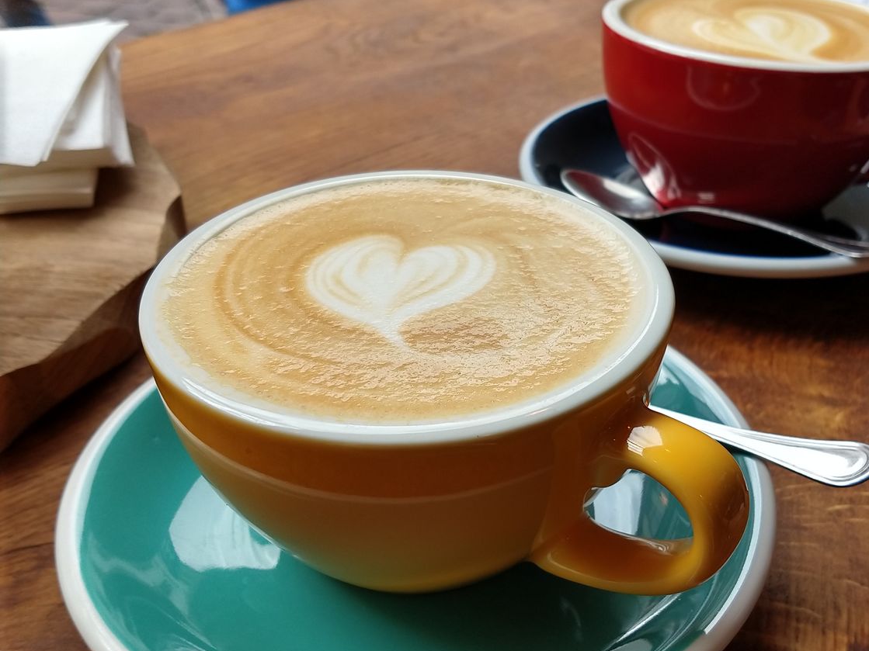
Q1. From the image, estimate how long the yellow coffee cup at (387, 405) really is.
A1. 13.8 cm end to end.

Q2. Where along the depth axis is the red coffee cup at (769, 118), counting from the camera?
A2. Approximately 44.0 cm.

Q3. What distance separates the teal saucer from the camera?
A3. Estimated at 32.9 cm.

